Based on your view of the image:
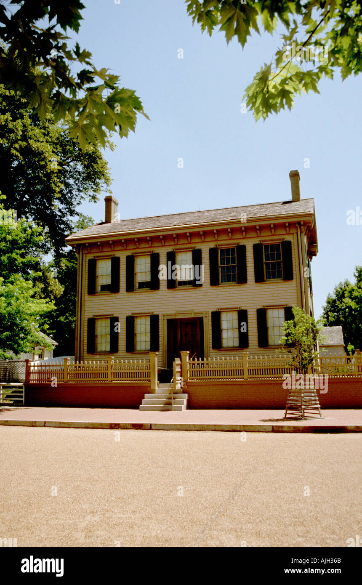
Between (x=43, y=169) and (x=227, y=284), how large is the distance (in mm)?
17029

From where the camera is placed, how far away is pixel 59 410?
16.3 m

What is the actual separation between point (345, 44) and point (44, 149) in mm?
27730

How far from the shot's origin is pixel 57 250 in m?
34.8

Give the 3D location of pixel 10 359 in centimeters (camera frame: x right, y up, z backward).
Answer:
(-688, -271, -1752)

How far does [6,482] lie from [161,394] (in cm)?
1072

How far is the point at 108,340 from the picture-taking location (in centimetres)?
2138

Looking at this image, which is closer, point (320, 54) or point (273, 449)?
point (320, 54)

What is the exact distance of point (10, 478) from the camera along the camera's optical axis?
5934 mm

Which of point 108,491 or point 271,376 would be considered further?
point 271,376

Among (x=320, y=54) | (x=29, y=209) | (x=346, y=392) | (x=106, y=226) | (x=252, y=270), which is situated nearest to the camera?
(x=320, y=54)

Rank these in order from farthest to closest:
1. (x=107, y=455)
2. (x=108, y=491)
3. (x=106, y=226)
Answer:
1. (x=106, y=226)
2. (x=107, y=455)
3. (x=108, y=491)

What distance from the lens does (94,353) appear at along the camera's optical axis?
21.4m

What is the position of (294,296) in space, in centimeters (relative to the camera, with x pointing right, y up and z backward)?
(497, -19, -1897)

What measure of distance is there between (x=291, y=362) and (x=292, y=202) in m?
10.5

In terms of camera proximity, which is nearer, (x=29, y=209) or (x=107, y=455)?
(x=107, y=455)

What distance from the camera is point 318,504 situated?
4383 millimetres

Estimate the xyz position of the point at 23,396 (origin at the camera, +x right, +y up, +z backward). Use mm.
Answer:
(-6820, -4507, -18797)

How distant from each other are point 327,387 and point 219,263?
8.00 meters

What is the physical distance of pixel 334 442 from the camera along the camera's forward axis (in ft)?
28.1

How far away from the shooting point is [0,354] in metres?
17.0

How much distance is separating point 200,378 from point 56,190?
19.8 m

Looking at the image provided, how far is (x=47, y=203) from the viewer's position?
3338 centimetres
